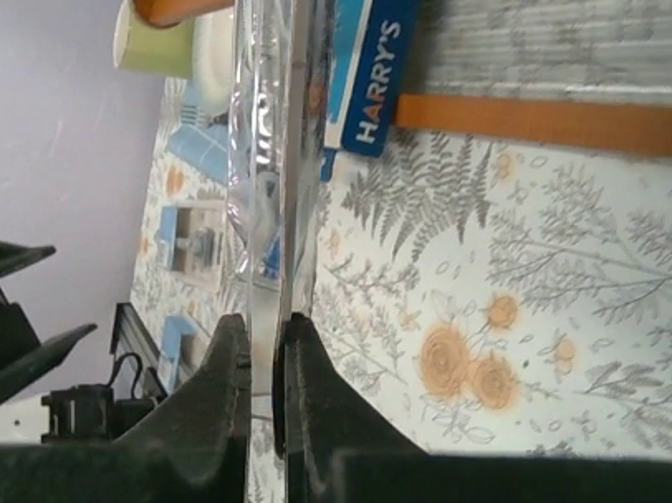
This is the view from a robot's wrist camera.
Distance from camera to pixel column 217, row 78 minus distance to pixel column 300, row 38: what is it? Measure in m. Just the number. 0.565
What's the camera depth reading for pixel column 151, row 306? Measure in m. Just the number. 0.938
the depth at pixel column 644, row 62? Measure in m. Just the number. 0.299
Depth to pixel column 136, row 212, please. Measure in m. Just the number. 1.048
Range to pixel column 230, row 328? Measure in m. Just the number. 0.129
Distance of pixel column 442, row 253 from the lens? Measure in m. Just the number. 0.408
